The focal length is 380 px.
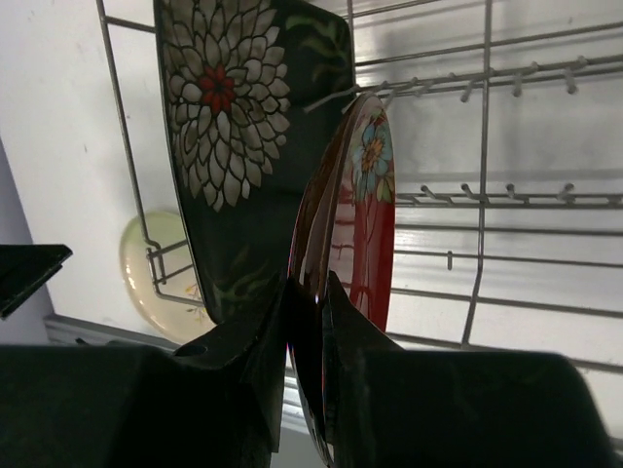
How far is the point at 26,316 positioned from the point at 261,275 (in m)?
0.733

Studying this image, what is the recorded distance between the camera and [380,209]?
0.212 meters

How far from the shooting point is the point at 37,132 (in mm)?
609

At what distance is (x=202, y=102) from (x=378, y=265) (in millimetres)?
135

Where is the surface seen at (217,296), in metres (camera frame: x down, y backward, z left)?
(0.038, -0.222, 0.059)

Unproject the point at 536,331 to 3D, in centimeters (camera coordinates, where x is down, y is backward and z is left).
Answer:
(9.6, -36.5, -21.0)

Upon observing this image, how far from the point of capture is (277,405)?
0.103 m

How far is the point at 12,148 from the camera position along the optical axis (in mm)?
652

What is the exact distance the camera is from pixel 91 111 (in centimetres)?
54.1

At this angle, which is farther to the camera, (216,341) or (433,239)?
(433,239)

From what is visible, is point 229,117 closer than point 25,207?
Yes

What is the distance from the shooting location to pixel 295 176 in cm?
29.0

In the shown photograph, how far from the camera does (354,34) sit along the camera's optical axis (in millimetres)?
351

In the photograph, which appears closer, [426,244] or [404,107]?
[404,107]

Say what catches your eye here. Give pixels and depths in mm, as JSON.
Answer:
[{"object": "black square floral plate", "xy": [238, 117], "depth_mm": 240}, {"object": "small red flowered plate", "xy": [362, 195], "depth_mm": 195}]

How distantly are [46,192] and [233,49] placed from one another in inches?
23.26

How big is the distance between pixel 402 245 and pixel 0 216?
0.732m

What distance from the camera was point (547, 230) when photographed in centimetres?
33.1
